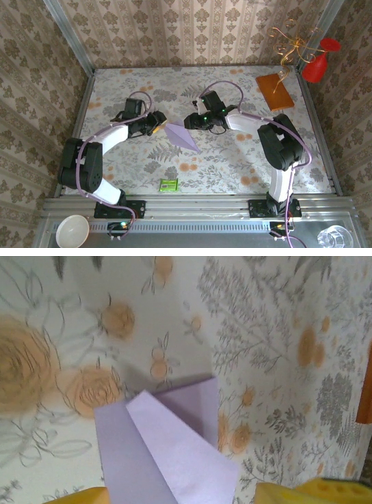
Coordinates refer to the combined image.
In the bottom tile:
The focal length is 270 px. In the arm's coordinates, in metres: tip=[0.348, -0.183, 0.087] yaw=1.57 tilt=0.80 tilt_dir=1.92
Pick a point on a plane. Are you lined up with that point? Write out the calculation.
Plane: at (162, 483)
Going straight down, the gripper lands at: (91, 447)
Gap right in the image ≈ 0.043 m
Gap up in the image ≈ -0.035 m
Image right, in the arm's axes = (cos(yaw), sin(yaw)) = (cos(1.57), sin(1.57)) = (0.001, 1.000)
Image up, in the arm's axes = (-sin(yaw), cos(yaw)) = (-1.000, 0.001)
Move = gap right × image right + gap up × image up = 0.043 × (0.001, 1.000) + (-0.035) × (-1.000, 0.001) = (0.035, 0.043) m
Target = tip + move = (0.348, -0.183) + (0.035, 0.043) = (0.383, -0.140) m
Length of the move = √(0.035² + 0.043²) = 0.055 m
Lined up (within 0.02 m)? 0.055 ≥ 0.02, so no
